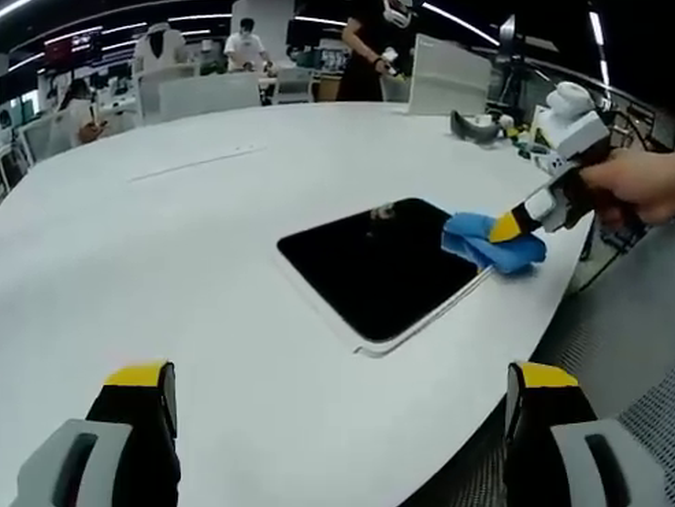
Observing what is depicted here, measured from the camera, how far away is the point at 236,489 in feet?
0.413

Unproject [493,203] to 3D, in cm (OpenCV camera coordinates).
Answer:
(27.9, -9.0, 46.3)

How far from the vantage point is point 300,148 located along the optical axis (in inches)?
24.93

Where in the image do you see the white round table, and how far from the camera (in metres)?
(134, 267), 0.281 metres

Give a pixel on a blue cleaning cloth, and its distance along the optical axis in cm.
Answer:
(482,241), 31.0 cm

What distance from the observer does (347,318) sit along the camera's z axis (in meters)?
0.240

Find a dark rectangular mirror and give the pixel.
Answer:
[378,265]

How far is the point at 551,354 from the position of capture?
0.688ft

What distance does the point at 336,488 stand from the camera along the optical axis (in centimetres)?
13.4

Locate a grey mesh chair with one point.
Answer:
(655, 377)

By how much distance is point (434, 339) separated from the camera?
0.231 metres

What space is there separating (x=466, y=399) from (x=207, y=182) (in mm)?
497

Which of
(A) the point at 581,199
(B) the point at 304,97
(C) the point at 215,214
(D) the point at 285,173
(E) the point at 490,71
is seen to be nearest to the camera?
(A) the point at 581,199

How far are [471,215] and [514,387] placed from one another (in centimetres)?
27.9

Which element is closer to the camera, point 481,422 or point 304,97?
point 481,422

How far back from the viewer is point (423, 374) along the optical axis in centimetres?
20.4

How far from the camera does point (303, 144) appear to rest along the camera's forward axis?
663 millimetres

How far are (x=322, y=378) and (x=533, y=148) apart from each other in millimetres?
1185

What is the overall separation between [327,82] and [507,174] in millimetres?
3533

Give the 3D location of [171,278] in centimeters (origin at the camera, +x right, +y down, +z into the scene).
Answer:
(-17.6, 2.6, 27.3)

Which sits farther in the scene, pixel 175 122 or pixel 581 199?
pixel 175 122
